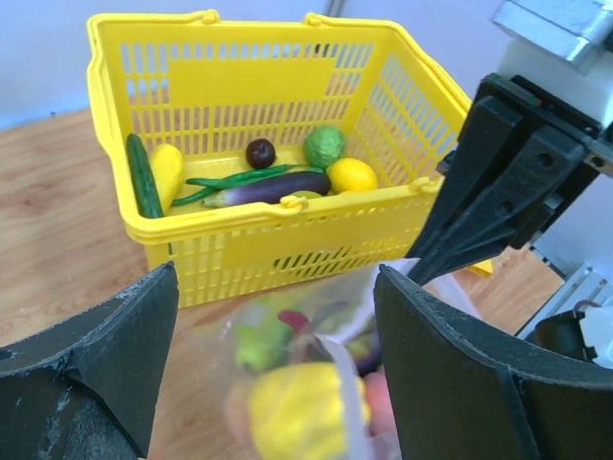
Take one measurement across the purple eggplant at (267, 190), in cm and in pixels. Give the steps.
Real size ≈ 20.3 cm
Edges: (202, 202), (328, 180)
Size in pixels = sqrt((328 - 202)^2 + (202 - 180)^2) = 128 px
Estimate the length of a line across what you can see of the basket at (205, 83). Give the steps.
Real size ≈ 35.3 cm
Edges: (275, 22), (285, 284)
Size in pixels = sqrt((285 - 275)^2 + (284 - 22)^2) = 262 px
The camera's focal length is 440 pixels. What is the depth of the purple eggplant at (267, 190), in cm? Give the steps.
Depth = focal length * real size / size in pixels = 440 * 20.3 / 128 = 69.8 cm
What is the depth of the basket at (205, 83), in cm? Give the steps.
Depth = focal length * real size / size in pixels = 440 * 35.3 / 262 = 59.3 cm
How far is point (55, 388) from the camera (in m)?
0.066
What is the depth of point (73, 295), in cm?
54.8
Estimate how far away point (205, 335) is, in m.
0.556
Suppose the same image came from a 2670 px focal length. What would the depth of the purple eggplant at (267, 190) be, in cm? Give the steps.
Depth = focal length * real size / size in pixels = 2670 * 20.3 / 128 = 423.4 cm
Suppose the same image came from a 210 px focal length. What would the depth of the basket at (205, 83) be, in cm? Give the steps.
Depth = focal length * real size / size in pixels = 210 * 35.3 / 262 = 28.3 cm
